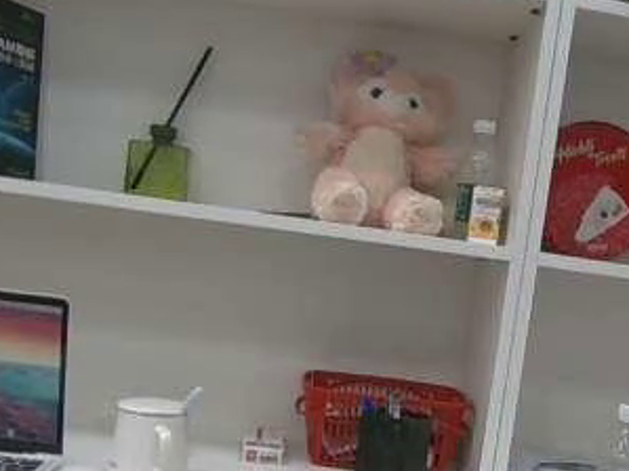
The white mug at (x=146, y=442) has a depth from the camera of 93.4 cm.
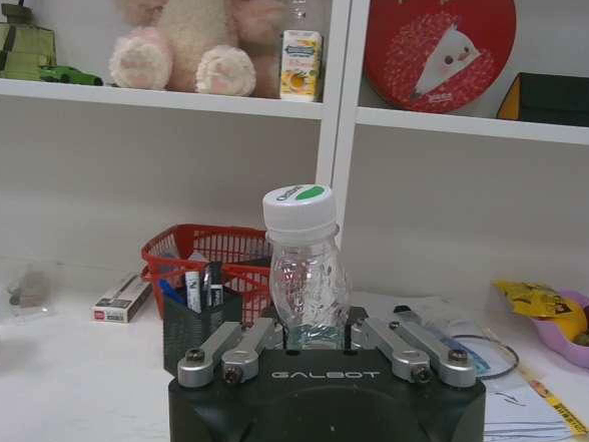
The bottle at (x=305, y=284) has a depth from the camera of 16.6 cm.
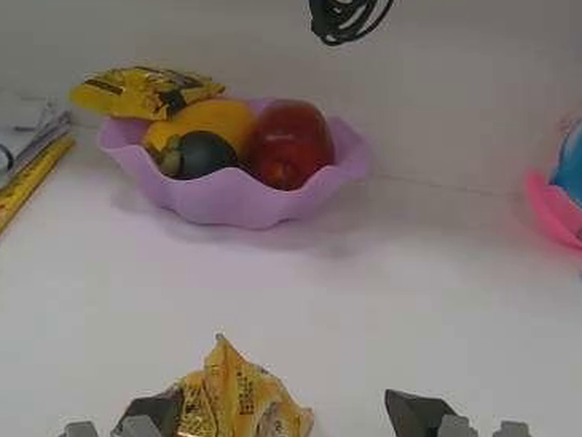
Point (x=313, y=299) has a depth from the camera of 39.0 cm.
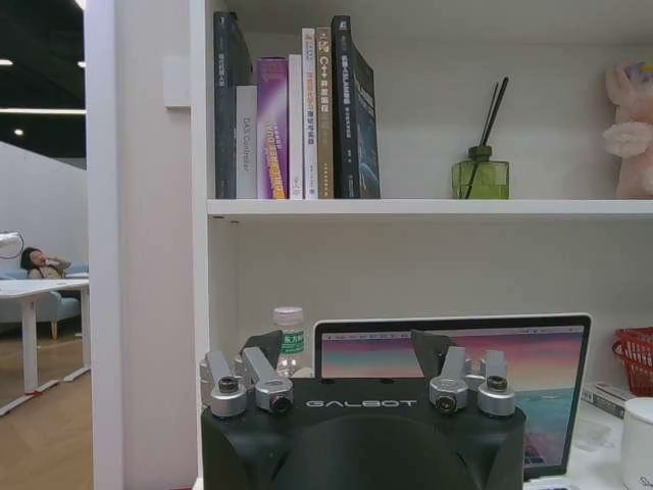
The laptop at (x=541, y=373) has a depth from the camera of 42.4 cm.
